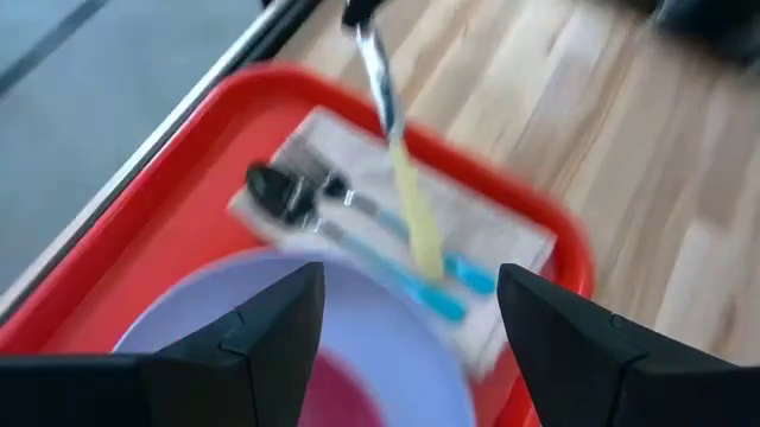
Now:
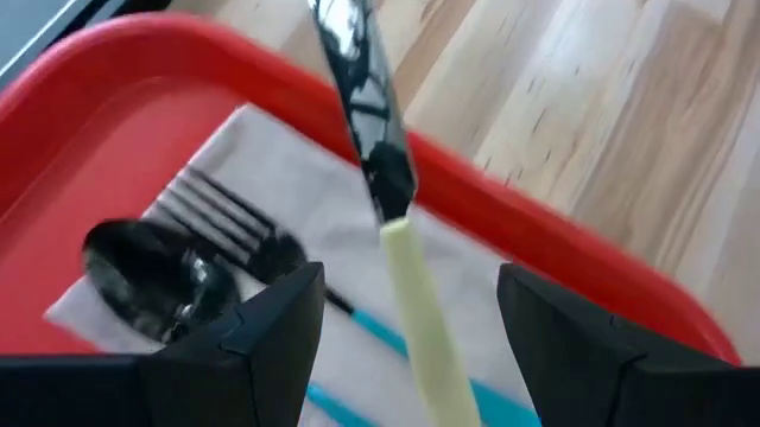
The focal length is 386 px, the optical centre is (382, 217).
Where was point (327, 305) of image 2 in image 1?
[363, 208]
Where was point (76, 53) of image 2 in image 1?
[235, 82]
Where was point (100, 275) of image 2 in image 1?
[255, 183]
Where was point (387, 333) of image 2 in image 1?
[395, 222]
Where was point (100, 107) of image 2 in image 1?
[241, 110]
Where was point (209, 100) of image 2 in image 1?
[298, 106]
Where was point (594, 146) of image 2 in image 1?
[516, 130]
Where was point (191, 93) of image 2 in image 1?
[289, 102]
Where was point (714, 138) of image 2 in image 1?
[590, 125]
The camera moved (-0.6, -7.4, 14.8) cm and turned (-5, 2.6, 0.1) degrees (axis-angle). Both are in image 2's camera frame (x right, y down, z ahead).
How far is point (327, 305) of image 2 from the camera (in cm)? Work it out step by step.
Same point in image 1: (363, 208)
Lens distortion: small
With the camera's turn undone = (363, 208) rotated by (5, -2.6, -0.1) degrees = (345, 174)
Shift in y = 174 - 305 = -131 px
Pixels from centre = 174 - 217 = -43 px
Depth = (focal length * move down - pixels from centre * move ahead) / shift = (386 * (-7.4) - (-43) * 14.8) / (-131) = (-2856.4 - (-636.4)) / (-131) = -2220 / (-131) = 16.9 cm
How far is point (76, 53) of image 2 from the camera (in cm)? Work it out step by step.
Same point in image 1: (235, 82)
Lens distortion: small
With the camera's turn undone = (235, 82) rotated by (5, -2.6, -0.1) degrees = (209, 40)
Shift in x = 209 - 76 = 133 px
Pixels from centre = 209 - 382 = -173 px
Depth = (focal length * move right - pixels from centre * move ahead) / shift = (386 * (-0.6) - (-173) * 14.8) / 133 = (-231.6 - (-2560.4)) / 133 = 2328.8 / 133 = 17.5 cm
